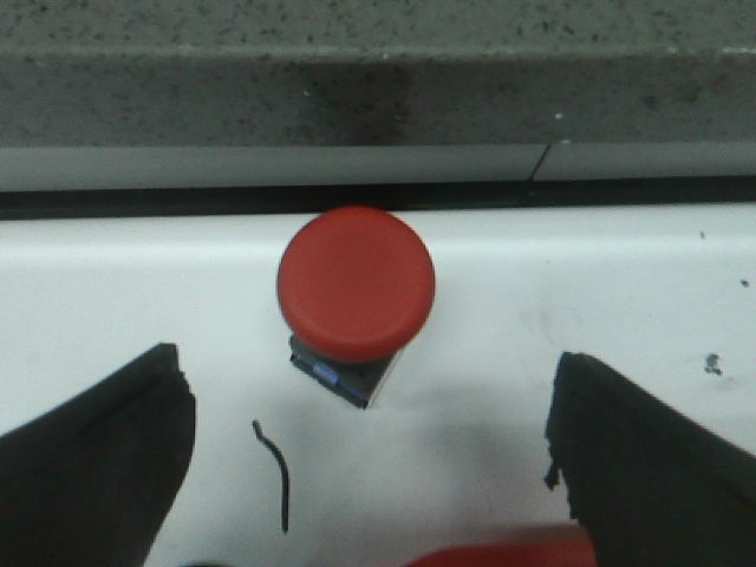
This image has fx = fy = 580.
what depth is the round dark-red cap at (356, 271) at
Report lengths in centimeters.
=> Depth: 13.8 centimeters.
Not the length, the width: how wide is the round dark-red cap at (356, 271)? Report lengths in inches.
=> Roughly 1.5 inches.
